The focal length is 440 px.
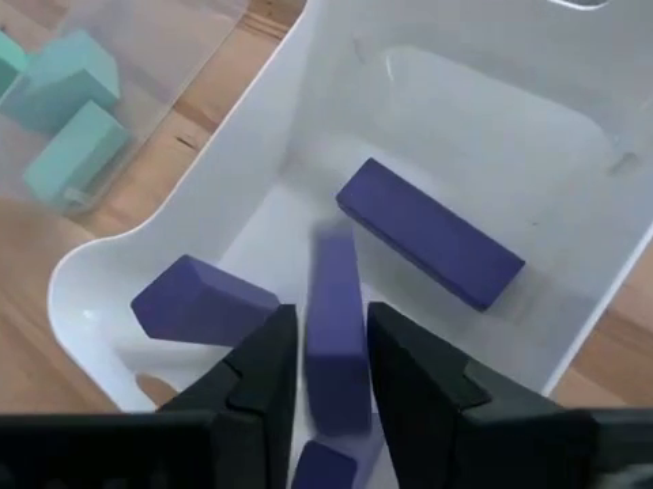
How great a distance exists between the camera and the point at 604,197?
180 mm

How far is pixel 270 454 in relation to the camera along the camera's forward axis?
0.220ft

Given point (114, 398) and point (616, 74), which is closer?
point (114, 398)

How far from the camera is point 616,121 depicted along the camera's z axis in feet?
0.604

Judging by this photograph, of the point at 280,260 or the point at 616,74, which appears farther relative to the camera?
the point at 280,260

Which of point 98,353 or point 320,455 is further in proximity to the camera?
point 98,353

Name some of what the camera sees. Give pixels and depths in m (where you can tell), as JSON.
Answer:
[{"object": "long bar", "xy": [430, 251], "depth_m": 0.179}, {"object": "clear bin", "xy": [55, 82]}, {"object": "purple bar", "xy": [335, 333], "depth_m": 0.102}]

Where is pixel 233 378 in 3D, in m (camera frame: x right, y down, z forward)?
(-0.015, 0.021, 0.067)

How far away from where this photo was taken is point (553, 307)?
0.586 feet

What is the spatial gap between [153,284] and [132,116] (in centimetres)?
16.6

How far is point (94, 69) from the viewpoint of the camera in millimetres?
240

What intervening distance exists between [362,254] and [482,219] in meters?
0.053

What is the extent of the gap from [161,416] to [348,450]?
8.5 centimetres

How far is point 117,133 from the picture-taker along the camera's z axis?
23.8cm

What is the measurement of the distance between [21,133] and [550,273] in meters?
0.307

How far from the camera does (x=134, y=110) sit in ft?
0.842

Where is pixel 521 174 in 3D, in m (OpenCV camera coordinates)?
(0.083, -0.030, 0.194)

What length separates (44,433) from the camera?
3.4 cm
